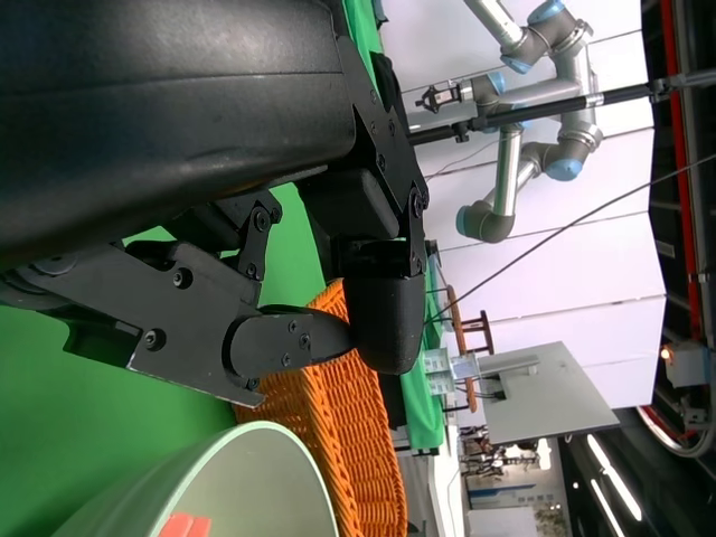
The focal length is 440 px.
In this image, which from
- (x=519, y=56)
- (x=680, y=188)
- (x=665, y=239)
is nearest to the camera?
(x=519, y=56)

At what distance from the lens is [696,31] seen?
11.185 feet

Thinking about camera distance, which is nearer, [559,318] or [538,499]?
[559,318]

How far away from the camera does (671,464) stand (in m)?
4.694

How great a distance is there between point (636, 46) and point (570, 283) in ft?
3.244

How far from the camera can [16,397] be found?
0.194m

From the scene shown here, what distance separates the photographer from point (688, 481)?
14.799 ft

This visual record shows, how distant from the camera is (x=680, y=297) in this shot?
4.101 m

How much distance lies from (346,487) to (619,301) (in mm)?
1978

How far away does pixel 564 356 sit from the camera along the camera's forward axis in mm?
1538

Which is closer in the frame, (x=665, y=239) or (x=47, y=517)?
(x=47, y=517)

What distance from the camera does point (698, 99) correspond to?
3.432 m

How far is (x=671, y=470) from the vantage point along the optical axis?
4.647 metres

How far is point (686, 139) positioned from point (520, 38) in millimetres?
2997

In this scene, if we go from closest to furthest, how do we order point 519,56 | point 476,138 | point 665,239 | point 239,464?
point 239,464, point 519,56, point 476,138, point 665,239

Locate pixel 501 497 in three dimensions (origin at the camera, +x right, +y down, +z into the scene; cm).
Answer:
(158.7, 264.7, 504.2)

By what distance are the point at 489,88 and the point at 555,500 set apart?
5.056 metres

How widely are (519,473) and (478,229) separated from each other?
443.1cm

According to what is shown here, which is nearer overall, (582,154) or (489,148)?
(582,154)

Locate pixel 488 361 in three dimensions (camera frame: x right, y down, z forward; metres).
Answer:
(0.447, 0.335, 1.588)

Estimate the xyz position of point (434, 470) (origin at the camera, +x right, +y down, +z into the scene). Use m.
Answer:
(0.163, 0.471, 1.021)

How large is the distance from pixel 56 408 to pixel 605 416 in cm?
133.8

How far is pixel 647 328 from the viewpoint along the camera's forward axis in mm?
1955
